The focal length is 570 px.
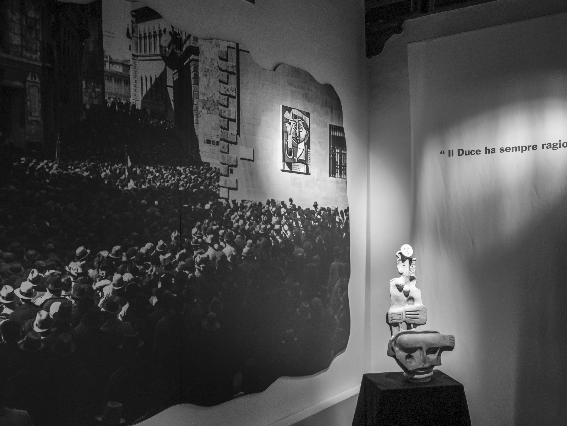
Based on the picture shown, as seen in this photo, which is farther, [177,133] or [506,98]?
[506,98]

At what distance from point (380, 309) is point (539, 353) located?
49.0 inches

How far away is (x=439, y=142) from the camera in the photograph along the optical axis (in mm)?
4295

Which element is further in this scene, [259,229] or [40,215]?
[259,229]

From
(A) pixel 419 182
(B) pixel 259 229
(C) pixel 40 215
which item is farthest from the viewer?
(A) pixel 419 182

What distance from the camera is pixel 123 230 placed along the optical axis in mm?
2632

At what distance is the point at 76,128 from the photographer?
2.44 metres

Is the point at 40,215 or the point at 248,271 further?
the point at 248,271

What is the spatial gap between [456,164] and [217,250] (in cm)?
203

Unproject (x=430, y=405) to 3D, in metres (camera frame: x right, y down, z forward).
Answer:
(0.85, 1.12, 3.29)

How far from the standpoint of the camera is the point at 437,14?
442 cm

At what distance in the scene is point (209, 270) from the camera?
3.11m

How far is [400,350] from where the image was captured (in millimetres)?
3431

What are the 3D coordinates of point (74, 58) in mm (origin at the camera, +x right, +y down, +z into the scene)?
(-886, -653, 2438)

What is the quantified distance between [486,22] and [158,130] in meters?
2.71

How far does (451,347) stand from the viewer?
3439mm

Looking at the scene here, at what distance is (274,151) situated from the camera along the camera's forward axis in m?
3.65

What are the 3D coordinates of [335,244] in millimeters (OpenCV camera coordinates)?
(383, 233, 4221)

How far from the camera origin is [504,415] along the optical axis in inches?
156

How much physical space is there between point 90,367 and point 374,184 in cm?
285

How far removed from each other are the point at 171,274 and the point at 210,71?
3.74 feet

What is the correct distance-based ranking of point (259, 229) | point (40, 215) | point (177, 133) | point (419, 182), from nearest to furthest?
point (40, 215) < point (177, 133) < point (259, 229) < point (419, 182)

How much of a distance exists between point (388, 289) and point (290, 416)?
136cm
